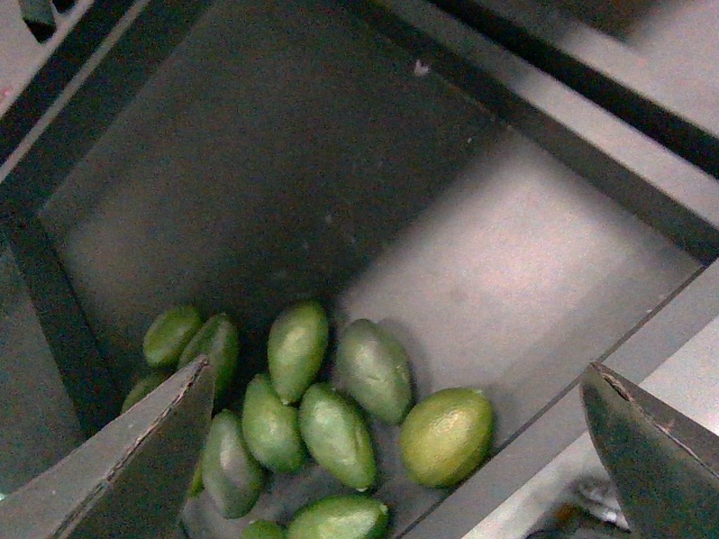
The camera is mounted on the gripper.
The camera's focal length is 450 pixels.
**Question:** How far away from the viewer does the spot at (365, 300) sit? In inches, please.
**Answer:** 17.6 inches.

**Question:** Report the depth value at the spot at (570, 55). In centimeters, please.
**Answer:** 34.3 centimeters.

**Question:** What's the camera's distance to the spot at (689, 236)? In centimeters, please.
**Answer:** 32.0 centimeters.

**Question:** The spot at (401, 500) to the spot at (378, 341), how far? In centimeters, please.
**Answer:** 13.6 centimeters.

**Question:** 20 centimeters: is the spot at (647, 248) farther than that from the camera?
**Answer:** Yes.

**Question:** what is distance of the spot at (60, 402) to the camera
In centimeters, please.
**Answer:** 53.0 centimeters.

